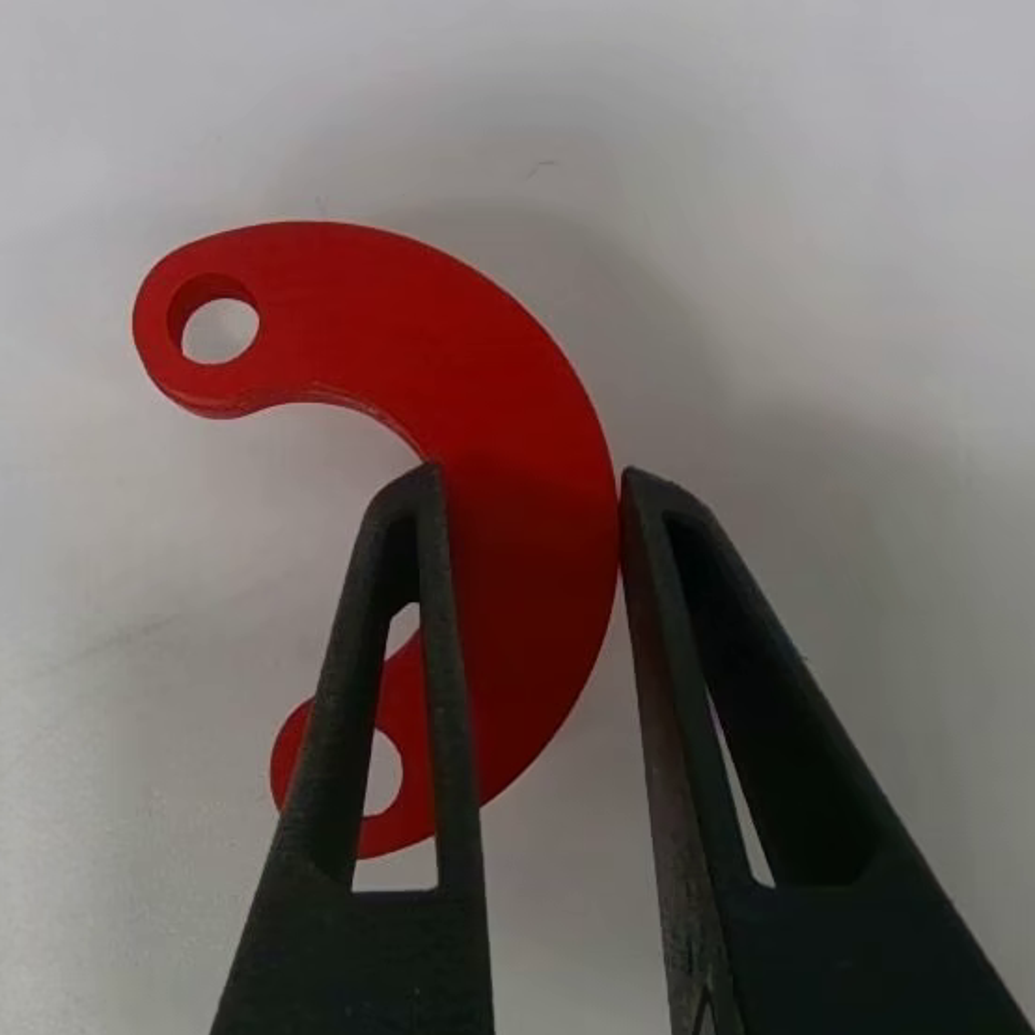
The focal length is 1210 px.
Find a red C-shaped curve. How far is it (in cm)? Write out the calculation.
Location: (401, 342)
Endpoints: (248, 227), (592, 666)
Size in pixels = √((592 − 248)² + (666 − 227)²) = 558 px
Physical size ≈ 6.1 cm
Depth = focal length × physical size ÷ size in pixels = 1210 × 6.1 ÷ 558 = 13.2 cm
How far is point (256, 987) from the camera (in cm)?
7.3
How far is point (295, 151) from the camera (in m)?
0.159
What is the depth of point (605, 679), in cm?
14.7
